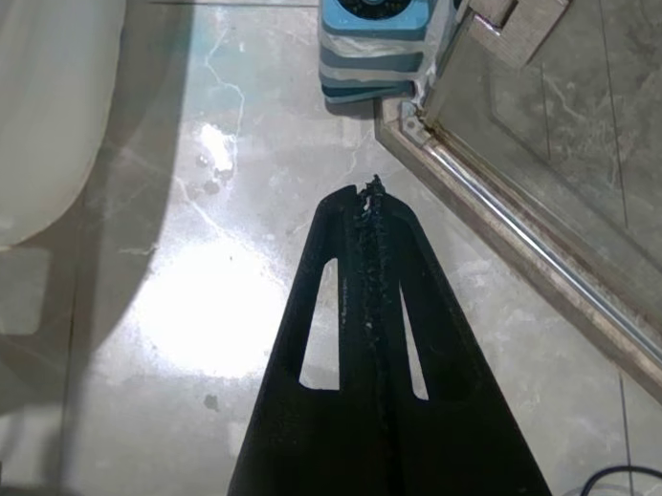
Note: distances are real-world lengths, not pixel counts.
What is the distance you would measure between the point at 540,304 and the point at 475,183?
155mm

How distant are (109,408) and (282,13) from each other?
50.0 cm

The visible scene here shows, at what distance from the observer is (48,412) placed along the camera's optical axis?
629 mm

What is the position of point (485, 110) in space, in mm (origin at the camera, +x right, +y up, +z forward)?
(135, 122, 553)

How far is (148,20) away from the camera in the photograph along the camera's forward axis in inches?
29.39

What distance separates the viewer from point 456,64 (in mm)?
545

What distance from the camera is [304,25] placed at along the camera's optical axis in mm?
756

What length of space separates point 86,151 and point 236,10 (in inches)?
9.93

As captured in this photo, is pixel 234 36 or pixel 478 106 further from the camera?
pixel 234 36

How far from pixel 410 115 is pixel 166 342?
353mm

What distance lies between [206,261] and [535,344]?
360mm

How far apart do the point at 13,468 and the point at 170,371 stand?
18.2 centimetres

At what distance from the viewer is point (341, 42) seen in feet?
1.940

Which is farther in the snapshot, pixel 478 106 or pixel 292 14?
pixel 292 14

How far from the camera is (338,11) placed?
0.578 meters

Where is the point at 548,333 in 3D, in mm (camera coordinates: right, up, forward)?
(228, -89, 666)

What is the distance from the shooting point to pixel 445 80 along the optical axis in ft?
1.893

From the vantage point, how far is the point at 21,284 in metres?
0.658

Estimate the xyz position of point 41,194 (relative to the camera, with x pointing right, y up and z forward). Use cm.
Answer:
(-29.6, 5.5, 62.0)

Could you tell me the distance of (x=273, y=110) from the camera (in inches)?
28.41
